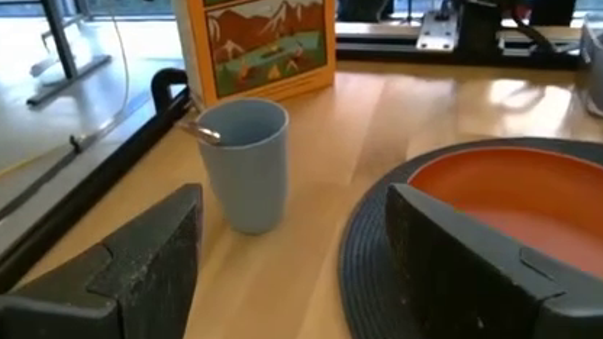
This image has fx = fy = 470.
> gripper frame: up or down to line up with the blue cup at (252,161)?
down
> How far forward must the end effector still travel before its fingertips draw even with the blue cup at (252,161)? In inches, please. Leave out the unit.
9.3
